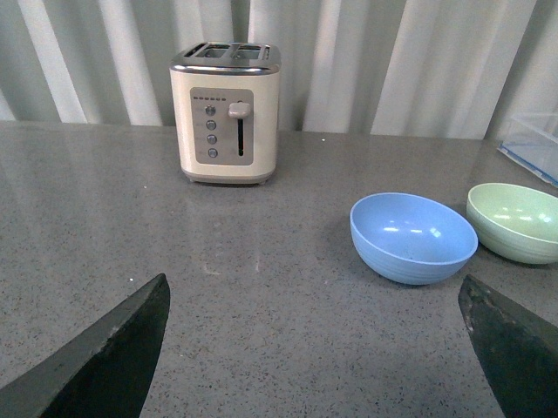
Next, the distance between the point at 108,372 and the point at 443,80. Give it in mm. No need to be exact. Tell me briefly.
approx 816 mm
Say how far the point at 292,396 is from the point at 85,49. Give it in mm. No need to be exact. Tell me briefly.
Around 768 mm.
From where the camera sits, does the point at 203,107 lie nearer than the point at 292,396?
No.
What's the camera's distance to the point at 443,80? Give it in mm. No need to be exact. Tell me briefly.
The camera is 722 mm from the point at 443,80.
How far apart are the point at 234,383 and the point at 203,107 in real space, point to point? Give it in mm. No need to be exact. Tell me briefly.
roughly 342 mm
